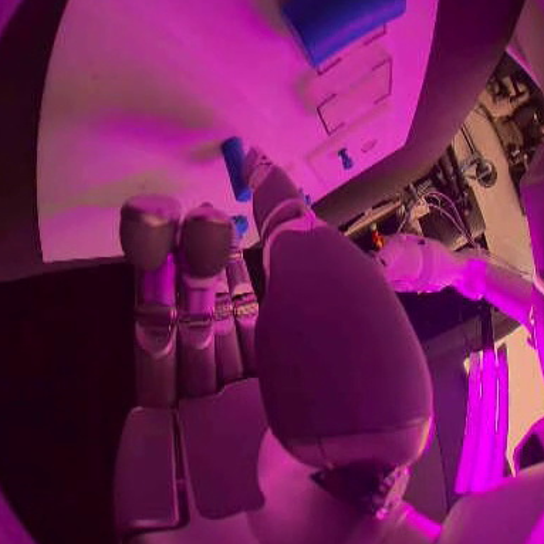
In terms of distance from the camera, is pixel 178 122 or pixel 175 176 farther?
pixel 175 176

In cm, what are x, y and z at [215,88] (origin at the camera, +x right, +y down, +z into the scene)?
(-3.5, -8.8, 9.2)

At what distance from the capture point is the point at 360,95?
119 mm

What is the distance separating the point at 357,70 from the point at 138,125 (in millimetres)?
147

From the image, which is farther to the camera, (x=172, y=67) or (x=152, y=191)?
(x=152, y=191)

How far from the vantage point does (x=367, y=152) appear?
0.805 feet

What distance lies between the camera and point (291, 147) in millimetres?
177

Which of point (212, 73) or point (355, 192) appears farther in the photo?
point (355, 192)

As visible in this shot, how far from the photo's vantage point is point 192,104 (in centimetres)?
9.3

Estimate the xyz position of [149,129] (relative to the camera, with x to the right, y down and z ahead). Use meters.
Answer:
(-0.076, -0.069, 0.091)

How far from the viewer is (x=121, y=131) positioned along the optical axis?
0.08 metres

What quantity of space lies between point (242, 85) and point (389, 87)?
4.81 inches

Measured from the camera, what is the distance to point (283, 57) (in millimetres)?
90

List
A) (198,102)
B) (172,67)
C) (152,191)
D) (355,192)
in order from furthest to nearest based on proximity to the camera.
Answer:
1. (355,192)
2. (152,191)
3. (198,102)
4. (172,67)

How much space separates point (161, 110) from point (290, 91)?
0.09 m

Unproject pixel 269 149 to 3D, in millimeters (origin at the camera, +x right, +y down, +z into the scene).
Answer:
(-3, -92, 167)

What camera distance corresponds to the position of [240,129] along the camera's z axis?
0.13 meters

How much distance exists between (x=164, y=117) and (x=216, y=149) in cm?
5.2

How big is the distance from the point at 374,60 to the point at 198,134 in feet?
0.44

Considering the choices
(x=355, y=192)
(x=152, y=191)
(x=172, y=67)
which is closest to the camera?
(x=172, y=67)

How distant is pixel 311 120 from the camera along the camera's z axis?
151 millimetres

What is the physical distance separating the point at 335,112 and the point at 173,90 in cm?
11.9

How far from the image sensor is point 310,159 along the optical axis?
21.1 cm
